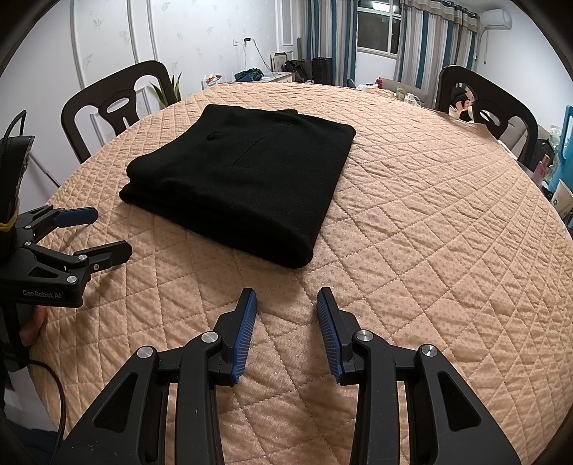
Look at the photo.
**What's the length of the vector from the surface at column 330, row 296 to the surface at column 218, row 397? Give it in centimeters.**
I'd say 8.0 cm.

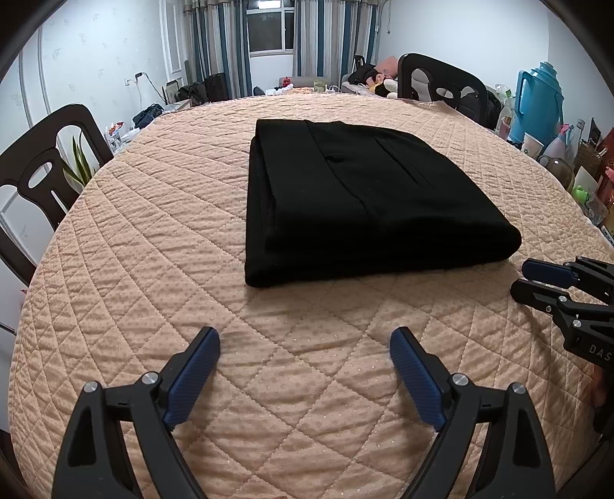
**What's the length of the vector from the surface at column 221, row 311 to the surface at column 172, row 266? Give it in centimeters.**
I'd say 5.4 cm.

